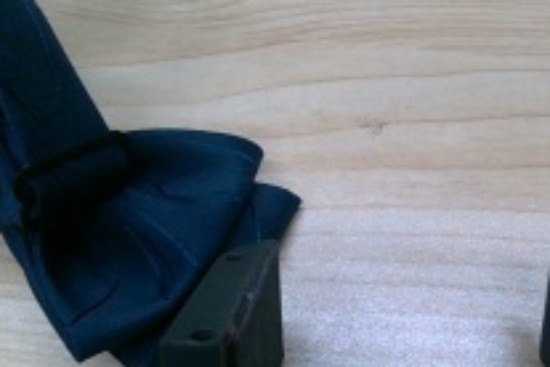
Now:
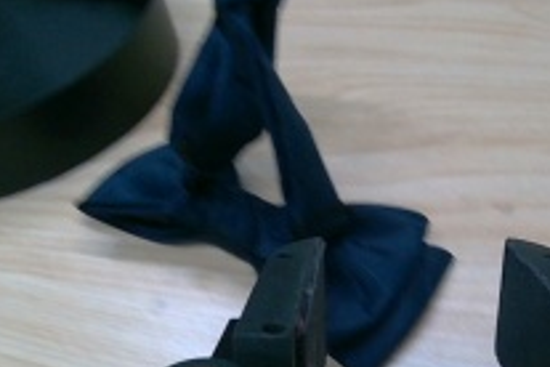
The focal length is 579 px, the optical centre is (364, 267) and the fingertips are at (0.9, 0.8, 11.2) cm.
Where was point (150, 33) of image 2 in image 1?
out of view
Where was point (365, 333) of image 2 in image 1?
[159, 323]
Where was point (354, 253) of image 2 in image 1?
[140, 205]
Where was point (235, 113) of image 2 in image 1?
out of view
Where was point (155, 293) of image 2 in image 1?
out of view
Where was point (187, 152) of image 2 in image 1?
out of view
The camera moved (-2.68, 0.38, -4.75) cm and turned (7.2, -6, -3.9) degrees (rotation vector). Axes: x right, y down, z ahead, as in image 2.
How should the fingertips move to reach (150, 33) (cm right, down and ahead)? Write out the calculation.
Same point in image 1: out of view, so can't triangulate
Depth ≈ 21.6 cm
Right of the camera = (x − centre x) × depth ÷ focal length = (150 − 364) × 21.6 ÷ 579 = -8.0 cm
Down from the camera = (y − centre y) × depth ÷ focal length = (33 − 267) × 21.6 ÷ 579 = -8.7 cm
Offset = (right, down, depth) − fingertips = (-8.0, -8.7, 21.6) − (0.9, 0.8, 11.2) = (-8.9, -9.5, 10.4) cm
Between the fingers? no
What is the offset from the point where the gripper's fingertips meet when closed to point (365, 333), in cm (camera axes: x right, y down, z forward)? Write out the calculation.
Same point in image 1: (159, 323)
Lens distortion: small
Without the rotation = (159, 323) rotated by (-7.2, 6, 3.9) degrees = (216, 383)
Disparity in x = 216 − 365 = -149 px
Pixels from centre = 216 − 364 = -148 px
Depth = (focal length × move right − pixels from centre × move ahead) ÷ disparity = (579 × (-2.68) − (-148) × (-4.75)) ÷ (-149) = (-1551.72 − 703) ÷ (-149) = -2254.72 ÷ (-149) = 15.1 cm
Right of the camera = (x − centre x) × depth ÷ focal length = (365 − 364) × 15.1 ÷ 579 = 0.0 cm
Down from the camera = (y − centre y) × depth ÷ focal length = (333 − 267) × 15.1 ÷ 579 = 1.7 cm
Offset = (right, down, depth) − fingertips = (0.0, 1.7, 15.1) − (0.9, 0.8, 11.2) = (-0.9, 0.9, 3.9) cm
Between the fingers? no
